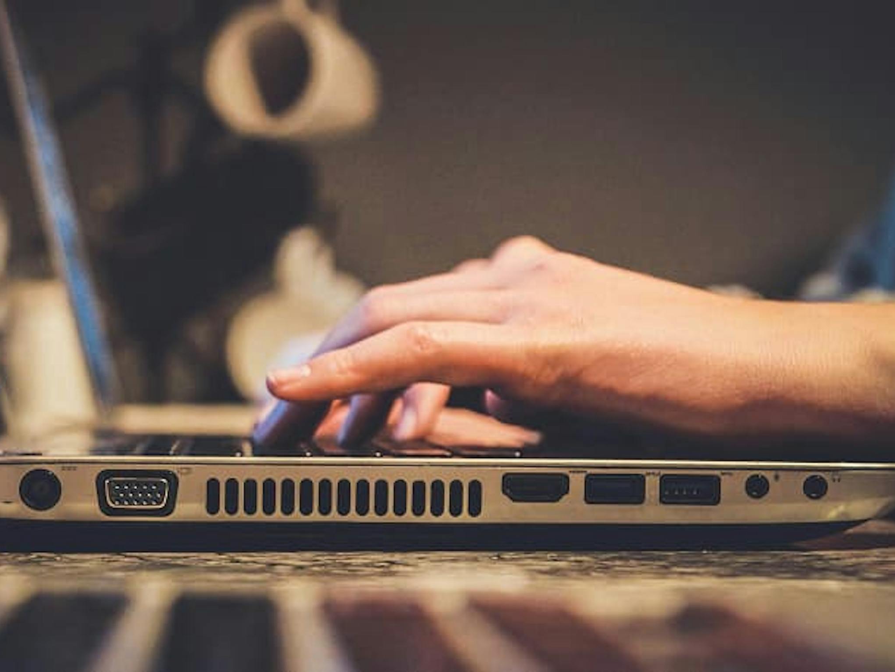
**Question:** What distance separates the laptop base @ column 369, row 536 from the camera? No need to be exact.
**Answer:** 0.38m

**Question:** How far away does the ventilation grille @ column 343, row 497 sit from the point where this was shot? No need to be exact.
**Answer:** 0.38m

**Question:** Distance from the laptop keyboard @ column 279, row 450 to the vga port @ column 137, row 493? No need to be exact.
**Answer:** 0.07m

**Question:** How far would I have to move to get from the ventilation grille @ column 343, row 497 to pixel column 167, row 495 in a straight line? No need to be exact.
**Answer:** 0.04m

